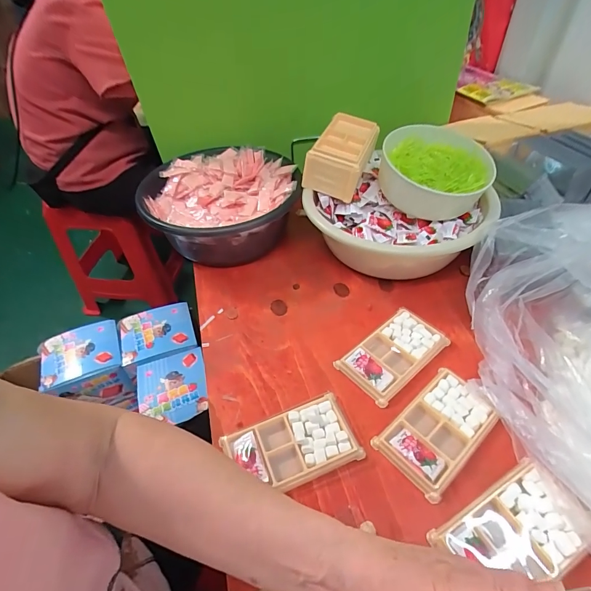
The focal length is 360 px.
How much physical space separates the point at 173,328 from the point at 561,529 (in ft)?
2.531

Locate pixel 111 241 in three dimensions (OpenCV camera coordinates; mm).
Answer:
(-772, -228, 1516)

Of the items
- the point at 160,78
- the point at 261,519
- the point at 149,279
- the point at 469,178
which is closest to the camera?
the point at 261,519

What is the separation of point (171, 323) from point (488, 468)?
71.6 cm

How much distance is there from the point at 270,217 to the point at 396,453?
0.347 meters

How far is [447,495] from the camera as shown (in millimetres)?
356

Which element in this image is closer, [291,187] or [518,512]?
[518,512]

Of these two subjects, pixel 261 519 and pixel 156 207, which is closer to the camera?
pixel 261 519

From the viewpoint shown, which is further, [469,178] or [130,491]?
[469,178]

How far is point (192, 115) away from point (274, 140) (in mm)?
138

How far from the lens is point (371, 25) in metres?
0.349

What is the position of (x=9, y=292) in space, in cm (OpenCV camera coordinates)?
(-151.0, -1.5, 191.2)

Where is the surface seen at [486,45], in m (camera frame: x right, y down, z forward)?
(0.490, -0.642, 0.929)

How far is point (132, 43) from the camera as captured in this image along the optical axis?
47.2cm

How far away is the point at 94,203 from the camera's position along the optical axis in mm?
1068

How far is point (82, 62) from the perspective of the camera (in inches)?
33.51

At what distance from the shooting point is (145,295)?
134.1 centimetres

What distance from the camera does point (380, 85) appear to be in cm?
51.6

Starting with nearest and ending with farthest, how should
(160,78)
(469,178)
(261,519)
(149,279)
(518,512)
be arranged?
(261,519) → (518,512) → (160,78) → (469,178) → (149,279)

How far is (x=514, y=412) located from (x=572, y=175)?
459 mm

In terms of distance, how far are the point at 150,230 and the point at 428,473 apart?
41.05 inches

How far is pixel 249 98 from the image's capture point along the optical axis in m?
0.457

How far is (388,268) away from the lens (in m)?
0.522
